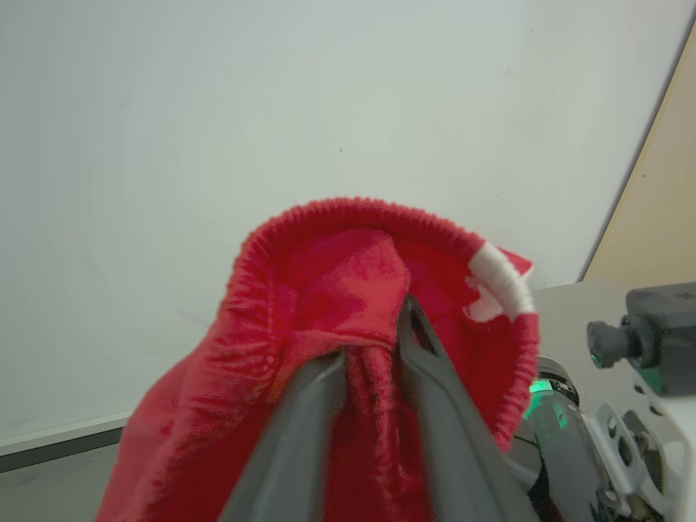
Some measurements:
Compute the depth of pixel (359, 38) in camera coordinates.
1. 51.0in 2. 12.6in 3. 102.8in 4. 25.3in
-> 4
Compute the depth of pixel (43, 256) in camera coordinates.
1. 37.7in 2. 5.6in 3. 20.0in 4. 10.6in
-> 3
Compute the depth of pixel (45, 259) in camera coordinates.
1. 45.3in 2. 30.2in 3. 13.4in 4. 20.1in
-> 4
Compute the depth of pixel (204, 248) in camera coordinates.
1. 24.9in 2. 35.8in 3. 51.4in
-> 1
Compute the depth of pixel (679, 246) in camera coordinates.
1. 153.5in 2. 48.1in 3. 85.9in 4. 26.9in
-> 2
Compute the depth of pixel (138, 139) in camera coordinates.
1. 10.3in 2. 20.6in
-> 2
